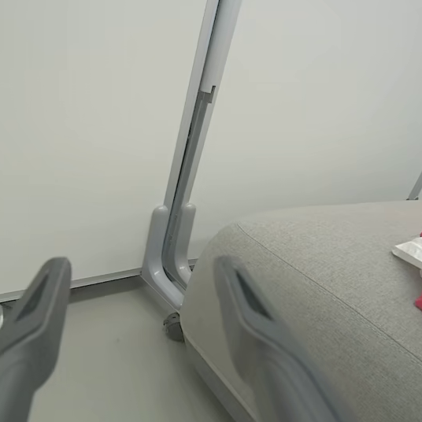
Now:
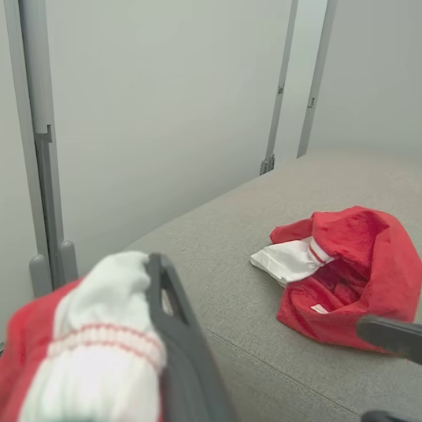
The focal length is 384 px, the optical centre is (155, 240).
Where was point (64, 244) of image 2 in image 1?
[187, 205]
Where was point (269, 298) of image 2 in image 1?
[408, 286]
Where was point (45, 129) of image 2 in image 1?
[209, 89]
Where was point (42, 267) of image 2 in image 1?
[163, 219]
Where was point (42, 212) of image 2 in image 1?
[181, 167]
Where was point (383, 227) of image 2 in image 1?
out of view
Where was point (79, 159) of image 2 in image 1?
[230, 129]
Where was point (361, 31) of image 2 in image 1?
out of view
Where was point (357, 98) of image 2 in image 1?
out of view
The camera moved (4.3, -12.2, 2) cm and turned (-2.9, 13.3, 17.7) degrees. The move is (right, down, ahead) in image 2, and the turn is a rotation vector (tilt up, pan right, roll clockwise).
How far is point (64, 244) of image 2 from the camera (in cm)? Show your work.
Match in image 1: (187, 205)
Lens distortion: small
Corrected for the turn = (187, 205) rotated by (2.9, -13.3, -17.7) degrees = (83, 191)
Shift in y = 191 − 244 = -53 px
Pixels from centre = 191 − 240 = -49 px
Depth = (focal length × move down − pixels from centre × move ahead) ÷ shift = (384 × (-12.2) − (-49) × 2) ÷ (-53) = (-4684.8 − (-98)) ÷ (-53) = -4586.8 ÷ (-53) = 86.5 cm
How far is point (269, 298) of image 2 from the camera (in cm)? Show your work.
Match in image 1: (408, 286)
Lens distortion: small
Corrected for the turn = (408, 286) rotated by (2.9, -13.3, -17.7) degrees = (295, 205)
Shift in y = 205 − 298 = -93 px
Pixels from centre = 205 − 240 = -35 px
Depth = (focal length × move down − pixels from centre × move ahead) ÷ shift = (384 × (-12.2) − (-35) × 2) ÷ (-93) = (-4684.8 − (-70)) ÷ (-93) = -4614.8 ÷ (-93) = 49.6 cm
